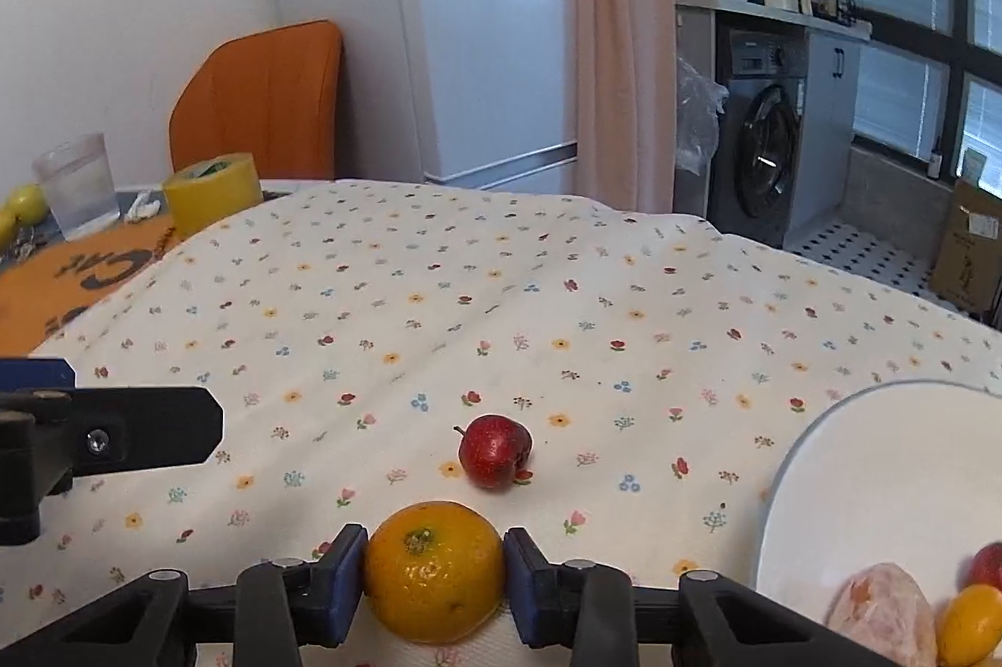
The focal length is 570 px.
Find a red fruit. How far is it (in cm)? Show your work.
Location: (495, 445)
Opposite edges: (492, 414), (498, 489)
Apparent size = √((498 - 492)² + (489 - 414)²) = 75 px
Actual size ≈ 2.5 cm
Distance from the camera = focal length × actual size / apparent size = 570 × 2.5 / 75 = 19.0 cm
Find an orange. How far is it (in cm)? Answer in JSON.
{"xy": [431, 565], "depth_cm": 11.8}
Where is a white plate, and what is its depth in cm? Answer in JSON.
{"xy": [912, 476], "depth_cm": 13.6}
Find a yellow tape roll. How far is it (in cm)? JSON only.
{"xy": [208, 192], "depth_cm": 39.3}
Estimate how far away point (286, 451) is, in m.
0.22
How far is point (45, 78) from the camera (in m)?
0.80
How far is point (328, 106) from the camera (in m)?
0.85
